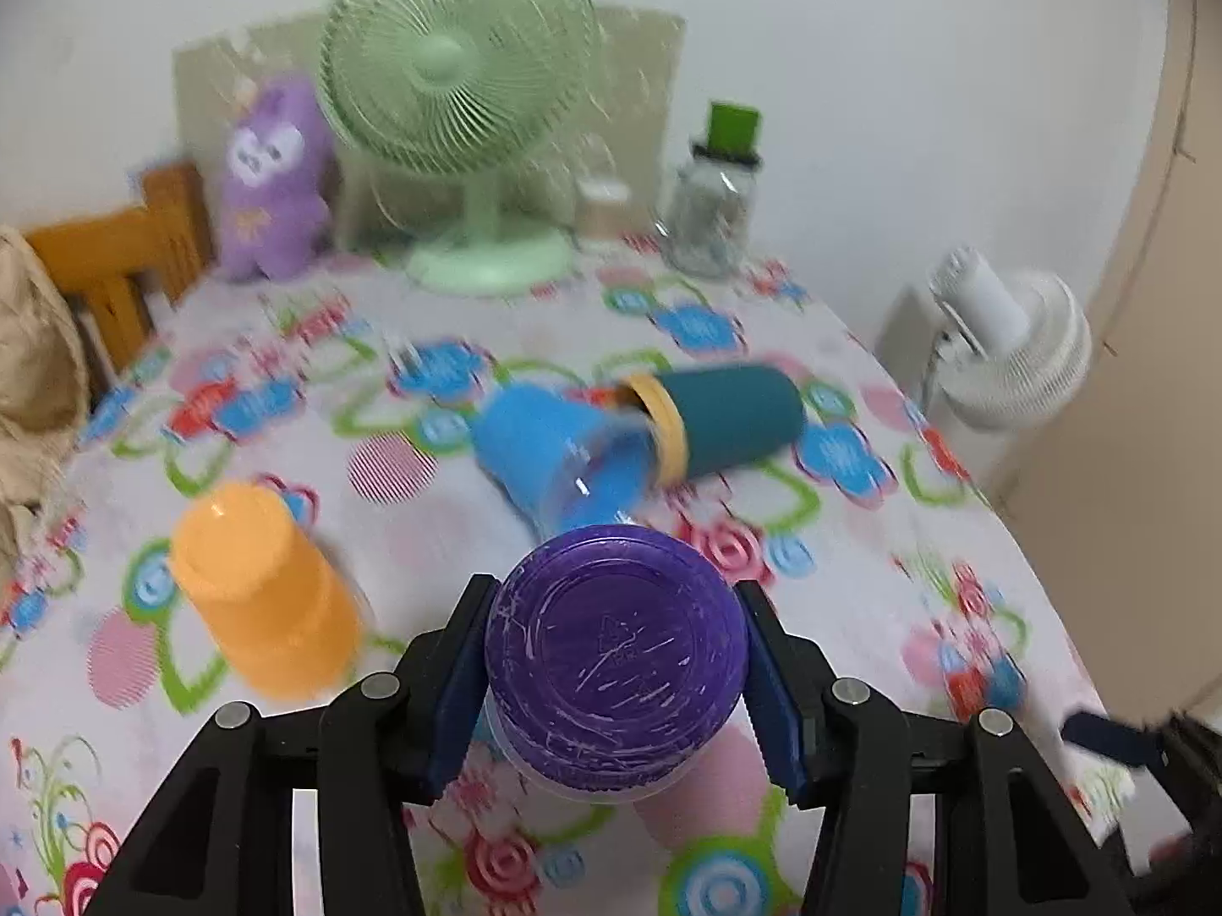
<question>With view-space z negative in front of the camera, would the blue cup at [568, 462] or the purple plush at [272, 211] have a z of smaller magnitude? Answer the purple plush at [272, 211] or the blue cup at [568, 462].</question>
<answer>the blue cup</answer>
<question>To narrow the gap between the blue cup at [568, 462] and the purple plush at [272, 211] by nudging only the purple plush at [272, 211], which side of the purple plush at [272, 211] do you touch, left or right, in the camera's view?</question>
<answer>left</answer>
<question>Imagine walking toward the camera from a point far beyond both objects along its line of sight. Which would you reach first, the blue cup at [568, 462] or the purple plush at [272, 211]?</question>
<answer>the purple plush</answer>
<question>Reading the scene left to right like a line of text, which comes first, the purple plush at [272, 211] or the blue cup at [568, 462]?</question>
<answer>the purple plush</answer>
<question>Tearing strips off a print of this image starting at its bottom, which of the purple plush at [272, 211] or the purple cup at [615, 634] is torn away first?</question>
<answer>the purple cup</answer>
